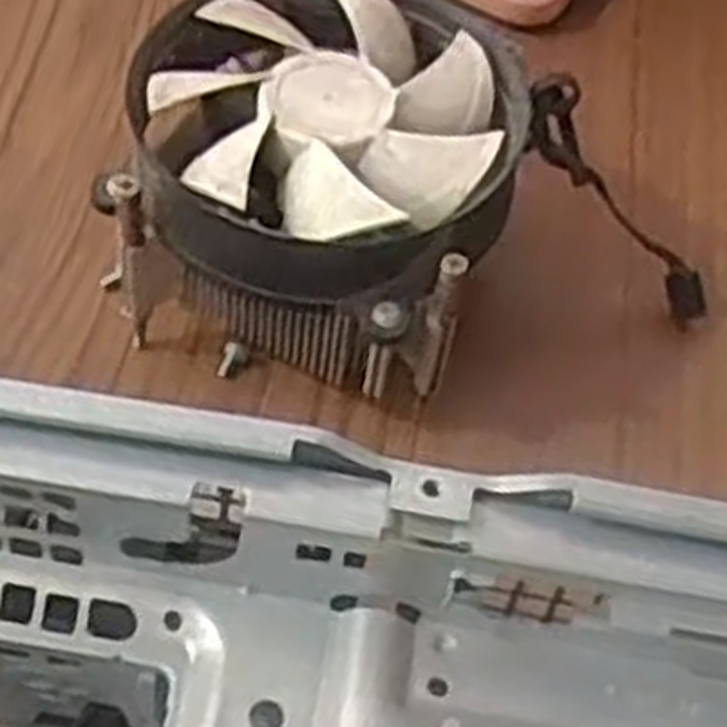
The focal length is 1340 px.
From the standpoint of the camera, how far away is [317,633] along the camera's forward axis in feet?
0.782

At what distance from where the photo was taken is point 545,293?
1.251 ft

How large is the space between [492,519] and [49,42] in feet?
0.883

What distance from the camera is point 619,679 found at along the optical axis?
0.784ft

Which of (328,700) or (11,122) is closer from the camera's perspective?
(328,700)

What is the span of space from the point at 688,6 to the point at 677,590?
0.293m

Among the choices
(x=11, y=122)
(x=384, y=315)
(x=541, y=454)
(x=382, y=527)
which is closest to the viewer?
(x=382, y=527)

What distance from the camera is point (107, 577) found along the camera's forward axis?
0.787 feet

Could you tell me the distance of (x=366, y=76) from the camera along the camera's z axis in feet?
1.074

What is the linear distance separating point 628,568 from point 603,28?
0.273 metres

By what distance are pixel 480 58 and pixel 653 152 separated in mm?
99

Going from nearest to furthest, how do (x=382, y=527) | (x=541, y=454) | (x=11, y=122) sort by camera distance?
(x=382, y=527) → (x=541, y=454) → (x=11, y=122)

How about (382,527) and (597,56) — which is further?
(597,56)

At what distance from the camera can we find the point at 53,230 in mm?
375

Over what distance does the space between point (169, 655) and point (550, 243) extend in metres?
0.192

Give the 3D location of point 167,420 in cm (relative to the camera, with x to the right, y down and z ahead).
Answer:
(-3.3, 1.0, 22.3)

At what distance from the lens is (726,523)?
222 mm

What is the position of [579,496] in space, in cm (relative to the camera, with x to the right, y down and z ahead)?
(3.6, 2.2, 22.2)

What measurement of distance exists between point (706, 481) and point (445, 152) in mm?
112

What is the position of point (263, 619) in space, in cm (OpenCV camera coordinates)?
(-1.8, 4.6, 23.9)

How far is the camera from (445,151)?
31.4cm

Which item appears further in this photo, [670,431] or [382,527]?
[670,431]

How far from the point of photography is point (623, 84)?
432 mm
